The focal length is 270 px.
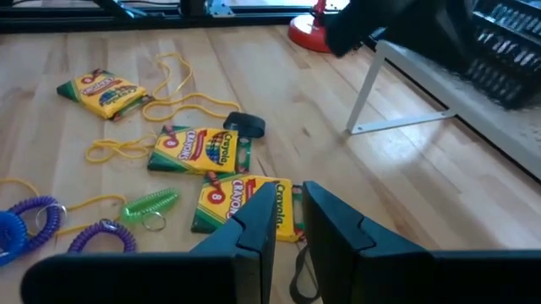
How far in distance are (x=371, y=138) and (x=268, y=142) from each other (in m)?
0.154

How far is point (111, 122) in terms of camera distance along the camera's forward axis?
36.4 centimetres

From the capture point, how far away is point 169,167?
0.314m

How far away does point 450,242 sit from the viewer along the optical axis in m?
0.296

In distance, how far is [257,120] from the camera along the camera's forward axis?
371 millimetres

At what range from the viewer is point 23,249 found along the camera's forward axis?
9.02 inches

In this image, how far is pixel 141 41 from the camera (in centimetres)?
52.6

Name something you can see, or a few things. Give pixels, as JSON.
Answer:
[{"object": "black elastic ring", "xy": [301, 272]}, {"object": "crayon box", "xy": [232, 203]}]

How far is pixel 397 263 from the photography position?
46 mm

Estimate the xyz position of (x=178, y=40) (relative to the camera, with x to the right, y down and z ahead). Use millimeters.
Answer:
(-179, -218, 546)

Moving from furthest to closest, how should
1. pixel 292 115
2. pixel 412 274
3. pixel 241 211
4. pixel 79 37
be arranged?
pixel 79 37 > pixel 292 115 > pixel 241 211 > pixel 412 274

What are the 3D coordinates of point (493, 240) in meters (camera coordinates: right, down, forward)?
(0.251, 0.101, 0.304)

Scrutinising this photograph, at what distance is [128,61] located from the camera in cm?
47.2

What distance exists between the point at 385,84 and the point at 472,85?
10.59 inches

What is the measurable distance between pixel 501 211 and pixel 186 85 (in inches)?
18.42

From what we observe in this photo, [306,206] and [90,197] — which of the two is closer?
[306,206]

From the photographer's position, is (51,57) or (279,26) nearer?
(51,57)

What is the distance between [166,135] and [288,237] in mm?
195
